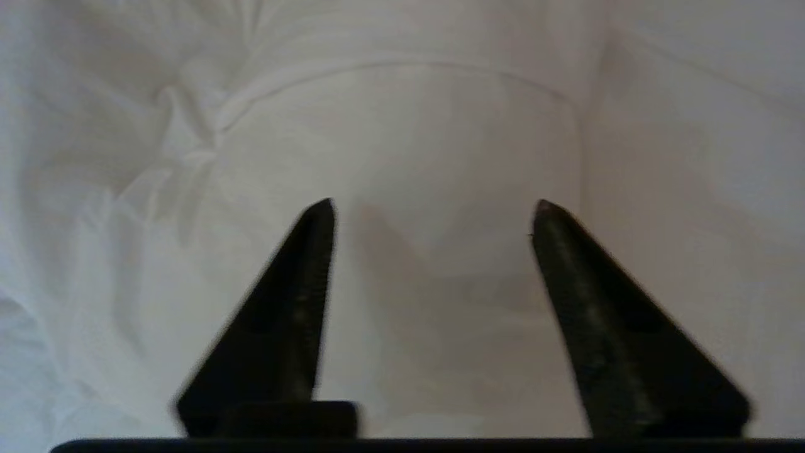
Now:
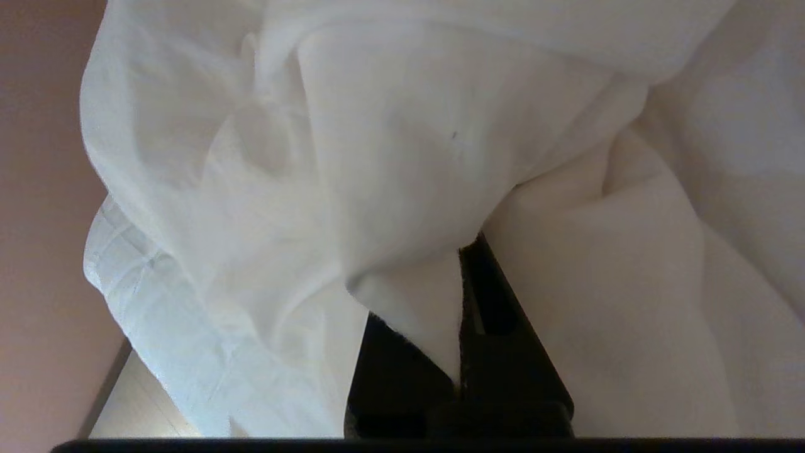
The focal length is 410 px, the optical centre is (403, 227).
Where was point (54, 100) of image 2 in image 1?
out of view
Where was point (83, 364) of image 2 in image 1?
out of view
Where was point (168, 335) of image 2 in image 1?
out of view
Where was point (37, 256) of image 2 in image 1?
out of view
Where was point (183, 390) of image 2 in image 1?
out of view
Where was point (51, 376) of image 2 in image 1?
out of view
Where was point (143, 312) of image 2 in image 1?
out of view
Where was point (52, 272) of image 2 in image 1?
out of view
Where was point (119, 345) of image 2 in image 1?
out of view
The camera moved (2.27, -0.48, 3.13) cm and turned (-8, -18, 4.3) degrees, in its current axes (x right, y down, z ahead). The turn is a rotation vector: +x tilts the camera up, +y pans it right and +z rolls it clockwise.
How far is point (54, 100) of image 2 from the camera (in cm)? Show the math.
In image 1: out of view, so can't triangulate
Depth ~ 134.7 cm
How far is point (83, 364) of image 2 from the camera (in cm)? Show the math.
In image 1: out of view, so can't triangulate
Depth ~ 163.1 cm
